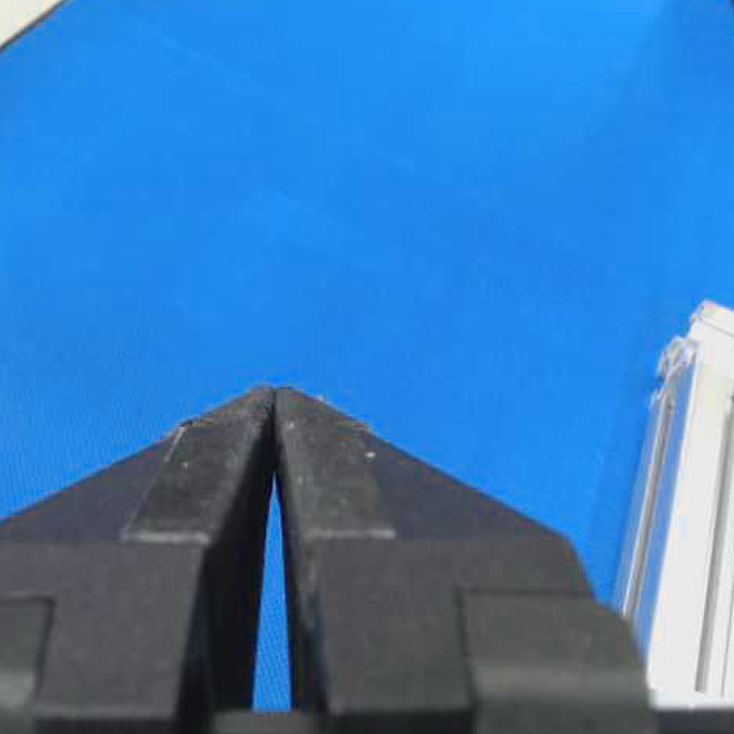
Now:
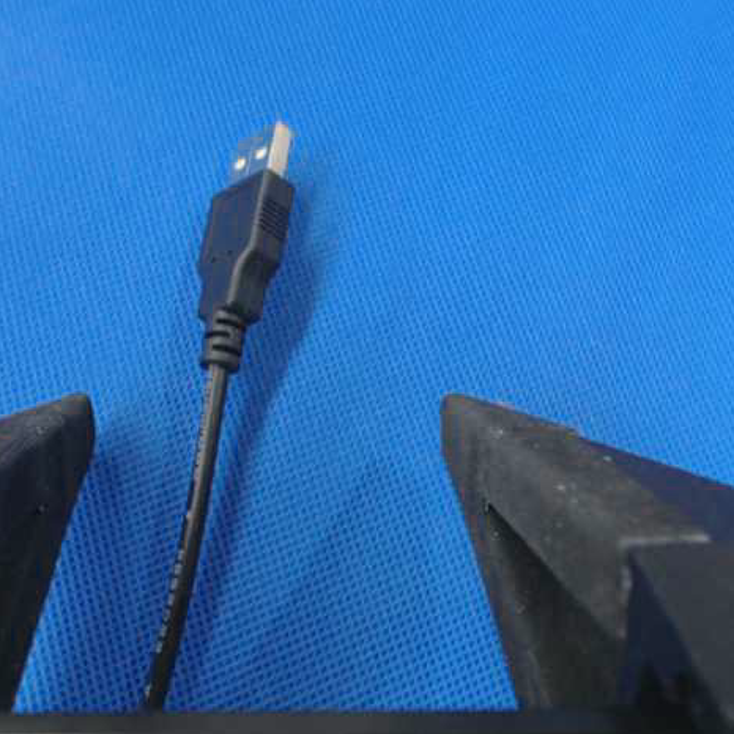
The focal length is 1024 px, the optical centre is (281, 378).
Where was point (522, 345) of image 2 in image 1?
hidden
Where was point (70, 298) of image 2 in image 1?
hidden
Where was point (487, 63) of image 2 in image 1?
hidden
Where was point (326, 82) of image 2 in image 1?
hidden
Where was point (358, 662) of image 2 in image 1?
out of view
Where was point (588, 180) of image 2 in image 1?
hidden
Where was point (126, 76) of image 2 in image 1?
[64, 424]
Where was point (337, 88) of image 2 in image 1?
hidden
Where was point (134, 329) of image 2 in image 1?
hidden
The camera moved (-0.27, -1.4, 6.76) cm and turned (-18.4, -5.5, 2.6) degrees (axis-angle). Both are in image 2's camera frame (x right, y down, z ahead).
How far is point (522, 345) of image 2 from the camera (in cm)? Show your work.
In image 1: hidden, so can't triangulate
Estimated depth ≈ 18.8 cm
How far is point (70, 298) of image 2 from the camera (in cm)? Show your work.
In image 1: hidden, so can't triangulate
Estimated depth ≈ 18.2 cm
